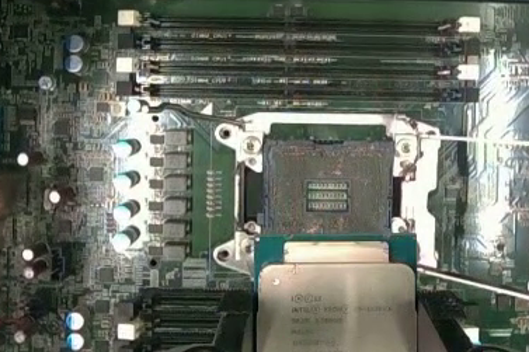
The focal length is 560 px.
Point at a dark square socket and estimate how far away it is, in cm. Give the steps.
Position in the image: (329, 183)
Edge pixels: (265, 187), (392, 187)
Size in pixels = 392 - 265 = 127 px
Physical size ≈ 5.8 cm
Depth = focal length × physical size / size in pixels = 560 × 5.8 / 127 = 25.6 cm
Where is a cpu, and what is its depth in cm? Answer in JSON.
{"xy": [333, 333], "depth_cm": 14.5}
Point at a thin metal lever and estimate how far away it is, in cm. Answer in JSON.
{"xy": [494, 140], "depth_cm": 25.9}
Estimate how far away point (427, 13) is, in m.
0.257
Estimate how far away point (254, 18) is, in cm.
25.4
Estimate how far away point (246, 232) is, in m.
0.254
